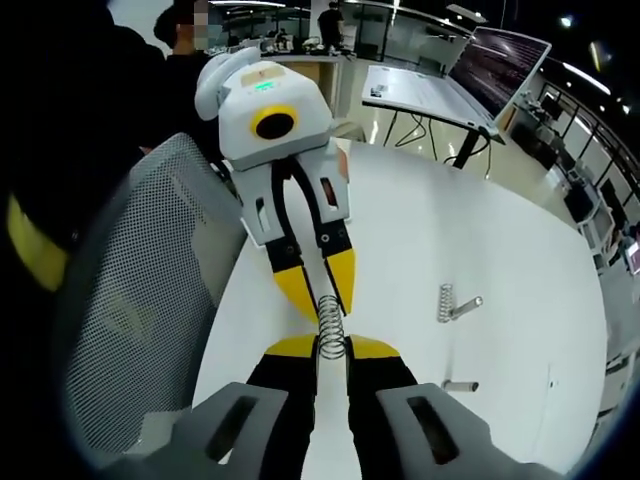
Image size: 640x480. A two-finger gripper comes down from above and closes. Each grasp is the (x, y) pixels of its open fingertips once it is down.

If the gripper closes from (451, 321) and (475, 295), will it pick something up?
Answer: Yes

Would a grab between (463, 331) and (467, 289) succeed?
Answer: Yes

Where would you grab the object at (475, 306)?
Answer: [[457, 289], [471, 329]]

